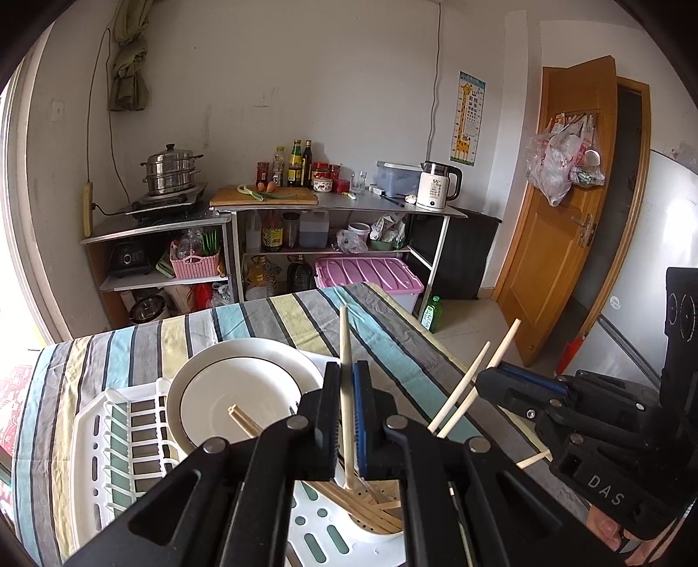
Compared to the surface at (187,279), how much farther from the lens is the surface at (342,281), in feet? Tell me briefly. 1.0 ft, approximately.
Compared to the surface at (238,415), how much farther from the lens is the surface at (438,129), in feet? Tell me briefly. 4.1 ft, approximately.
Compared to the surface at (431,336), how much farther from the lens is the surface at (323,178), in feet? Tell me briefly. 2.7 ft, approximately.
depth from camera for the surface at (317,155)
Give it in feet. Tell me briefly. About 4.3 ft.
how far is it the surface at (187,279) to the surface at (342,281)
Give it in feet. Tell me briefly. About 2.4 ft, straight-line.
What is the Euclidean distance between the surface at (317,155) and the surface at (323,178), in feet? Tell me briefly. Roughly 0.5 ft.
